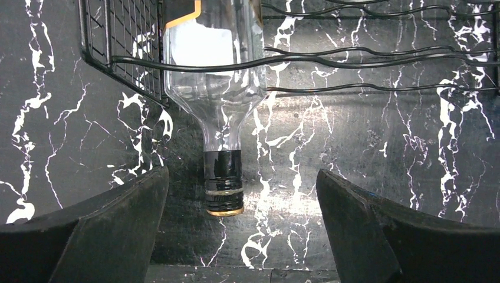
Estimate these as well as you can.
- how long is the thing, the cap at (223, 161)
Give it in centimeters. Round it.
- The longest visible dimension of the cap at (223, 161) is 5cm.
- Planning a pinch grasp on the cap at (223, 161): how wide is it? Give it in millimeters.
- The true width of the cap at (223, 161) is 26mm.
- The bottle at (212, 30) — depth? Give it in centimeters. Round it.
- Seen from the camera, the bottle at (212, 30) lies at a depth of 17cm.
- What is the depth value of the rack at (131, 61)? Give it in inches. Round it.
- The range from the camera to the rack at (131, 61) is 5in.
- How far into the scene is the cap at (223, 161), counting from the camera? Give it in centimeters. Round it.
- In camera coordinates, the cap at (223, 161) has a depth of 18cm.
